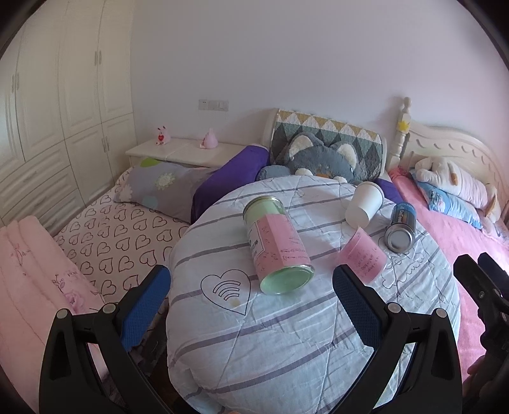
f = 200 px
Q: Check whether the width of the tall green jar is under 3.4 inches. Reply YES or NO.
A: YES.
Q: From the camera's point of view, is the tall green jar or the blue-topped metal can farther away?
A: The blue-topped metal can sits farther back.
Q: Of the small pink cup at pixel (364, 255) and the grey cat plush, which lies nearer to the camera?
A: Going with the small pink cup.
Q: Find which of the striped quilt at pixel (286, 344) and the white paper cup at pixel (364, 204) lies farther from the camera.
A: The white paper cup is more distant.
